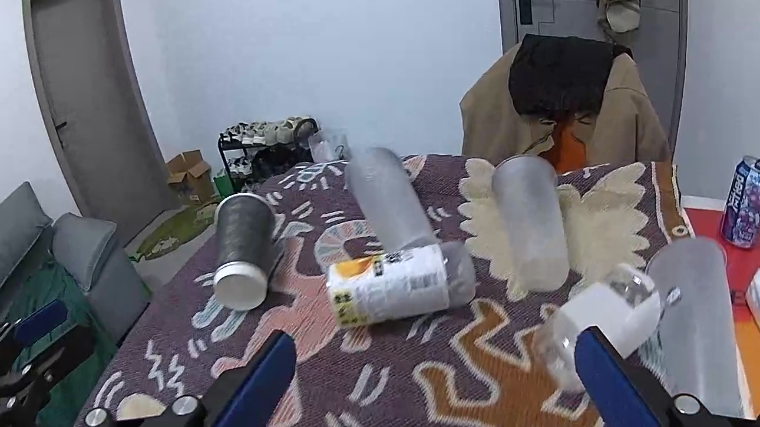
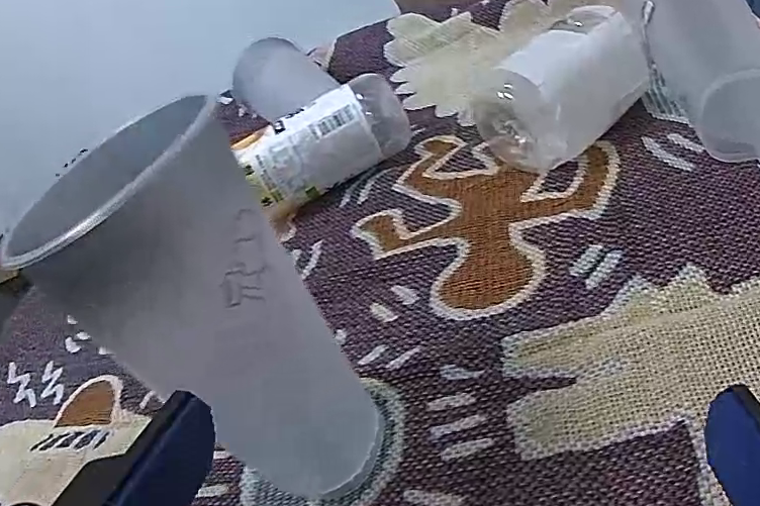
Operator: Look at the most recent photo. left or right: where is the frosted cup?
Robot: left
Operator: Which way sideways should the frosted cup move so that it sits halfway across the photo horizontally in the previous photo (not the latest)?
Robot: left
